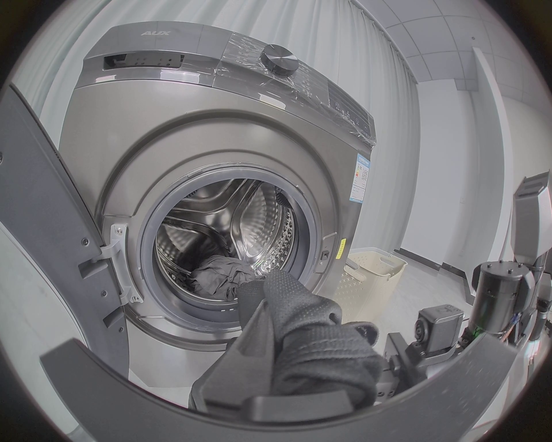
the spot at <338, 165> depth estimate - 0.279 meters
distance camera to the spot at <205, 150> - 0.176 meters
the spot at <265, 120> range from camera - 0.191 meters
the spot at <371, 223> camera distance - 1.237 meters
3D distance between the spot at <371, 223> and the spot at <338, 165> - 1.225 meters
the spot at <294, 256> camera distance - 0.358 meters
